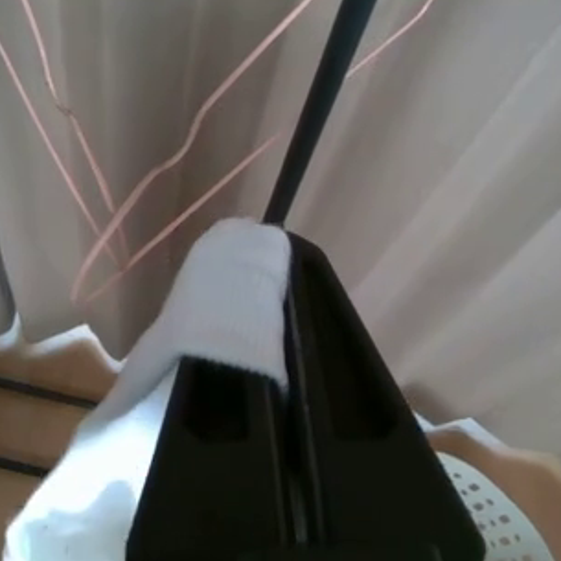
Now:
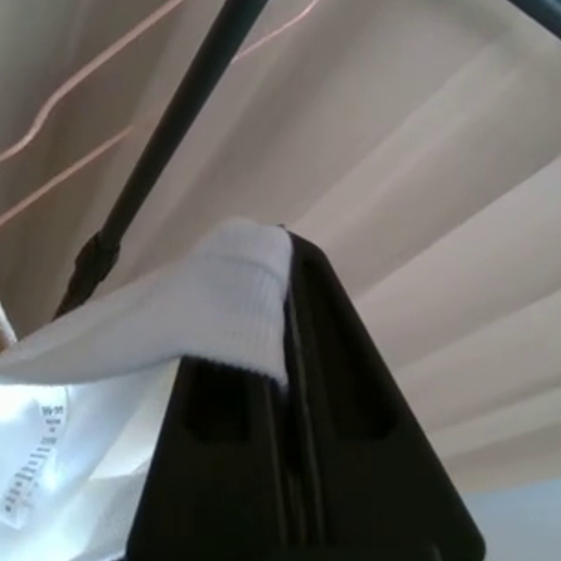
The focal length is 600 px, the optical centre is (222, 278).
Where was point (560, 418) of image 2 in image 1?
out of view
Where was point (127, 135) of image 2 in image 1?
[255, 151]
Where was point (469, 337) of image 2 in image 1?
out of view
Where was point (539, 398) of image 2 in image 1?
out of view
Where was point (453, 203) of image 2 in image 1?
out of view
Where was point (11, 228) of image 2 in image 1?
[162, 262]
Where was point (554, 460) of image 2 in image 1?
out of view
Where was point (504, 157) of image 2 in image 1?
out of view
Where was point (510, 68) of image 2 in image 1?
out of view
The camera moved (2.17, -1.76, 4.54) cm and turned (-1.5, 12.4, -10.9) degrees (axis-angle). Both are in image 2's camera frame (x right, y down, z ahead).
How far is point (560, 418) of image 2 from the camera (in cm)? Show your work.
In image 1: out of view, so can't triangulate
Estimated depth ≈ 102.5 cm
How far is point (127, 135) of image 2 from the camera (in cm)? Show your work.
In image 1: (255, 151)
Lens distortion: small
With the camera's turn undone = (255, 151) rotated by (1.5, -12.4, 10.9) degrees = (150, 130)
Disparity in x = 150 - 127 = 23 px
Pixels from centre = 150 - 222 = -72 px
Depth = (focal length * move right - pixels from centre * move ahead) / disparity = (600 * 2.17 - (-72) * 4.54) / 23 = (1302 - (-326.88)) / 23 = 1628.88 / 23 = 70.8 cm
